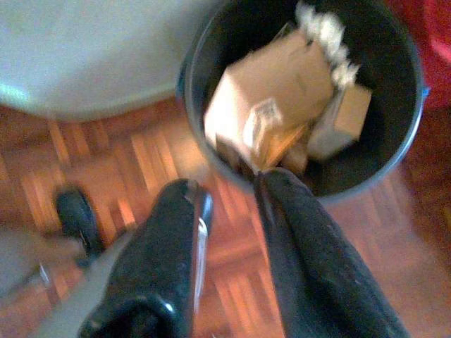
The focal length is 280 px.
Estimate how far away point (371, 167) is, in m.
0.370
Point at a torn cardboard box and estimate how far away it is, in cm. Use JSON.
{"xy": [339, 127], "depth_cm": 40.5}
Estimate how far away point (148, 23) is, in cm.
33.8
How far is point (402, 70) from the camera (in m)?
0.353
